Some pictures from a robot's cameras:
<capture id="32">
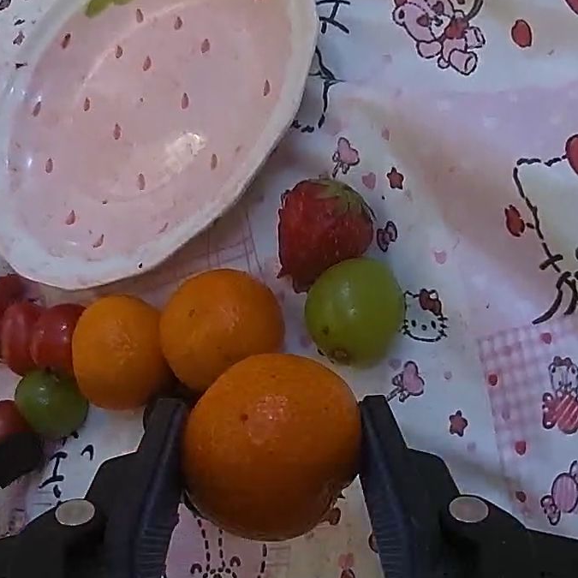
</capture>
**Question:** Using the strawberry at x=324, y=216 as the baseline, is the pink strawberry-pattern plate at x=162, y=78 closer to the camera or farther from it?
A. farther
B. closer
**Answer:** A. farther

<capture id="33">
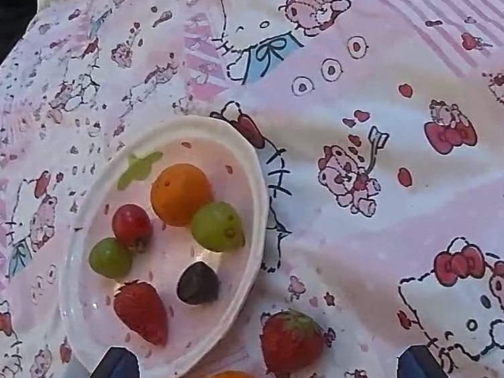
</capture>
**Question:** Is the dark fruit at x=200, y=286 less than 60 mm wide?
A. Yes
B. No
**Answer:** A. Yes

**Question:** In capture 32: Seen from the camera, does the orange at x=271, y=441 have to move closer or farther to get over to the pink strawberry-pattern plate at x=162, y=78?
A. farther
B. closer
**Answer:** A. farther

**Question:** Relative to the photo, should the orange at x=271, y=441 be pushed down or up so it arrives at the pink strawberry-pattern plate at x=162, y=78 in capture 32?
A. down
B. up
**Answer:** B. up

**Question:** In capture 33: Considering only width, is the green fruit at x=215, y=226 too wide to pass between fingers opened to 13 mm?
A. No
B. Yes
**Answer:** B. Yes

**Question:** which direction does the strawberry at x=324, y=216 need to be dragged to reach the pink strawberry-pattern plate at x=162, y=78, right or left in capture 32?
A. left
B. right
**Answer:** A. left

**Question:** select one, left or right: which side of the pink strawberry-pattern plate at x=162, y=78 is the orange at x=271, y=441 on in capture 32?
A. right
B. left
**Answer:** A. right

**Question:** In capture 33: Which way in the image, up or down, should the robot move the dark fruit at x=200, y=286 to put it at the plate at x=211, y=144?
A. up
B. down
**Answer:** A. up

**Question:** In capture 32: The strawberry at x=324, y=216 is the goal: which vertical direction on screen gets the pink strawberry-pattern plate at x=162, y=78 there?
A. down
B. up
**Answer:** A. down

